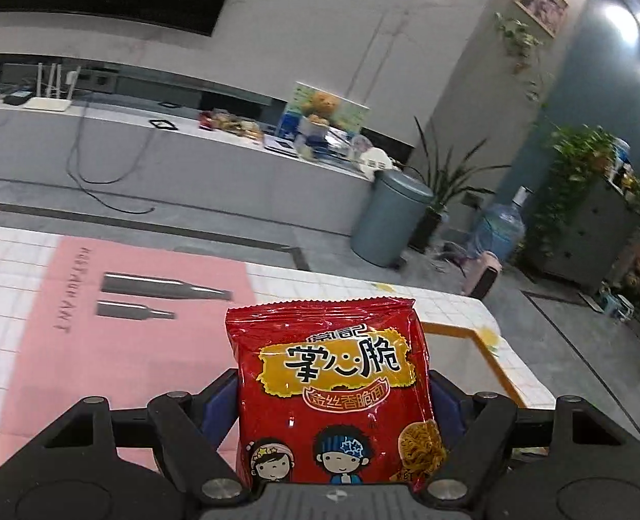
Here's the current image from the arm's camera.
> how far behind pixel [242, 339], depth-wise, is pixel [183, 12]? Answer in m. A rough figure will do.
1.0 m
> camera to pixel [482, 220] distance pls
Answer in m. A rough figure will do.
2.3 m
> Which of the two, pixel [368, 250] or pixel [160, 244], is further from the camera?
pixel [368, 250]
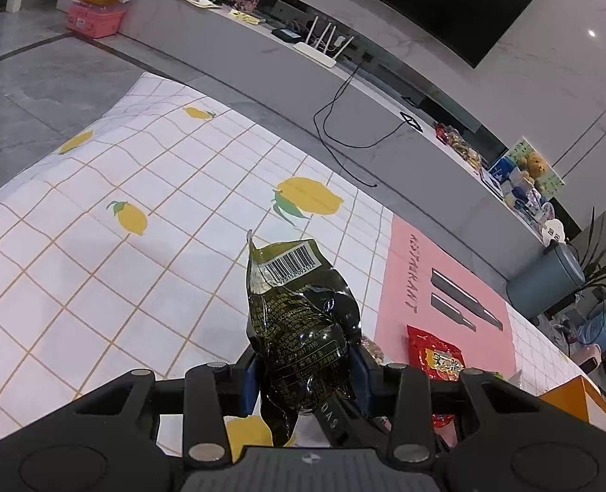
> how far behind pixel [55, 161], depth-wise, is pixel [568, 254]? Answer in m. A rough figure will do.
1.0 m
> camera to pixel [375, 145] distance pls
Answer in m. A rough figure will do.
1.5 m
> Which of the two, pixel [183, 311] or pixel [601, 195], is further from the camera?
pixel [601, 195]
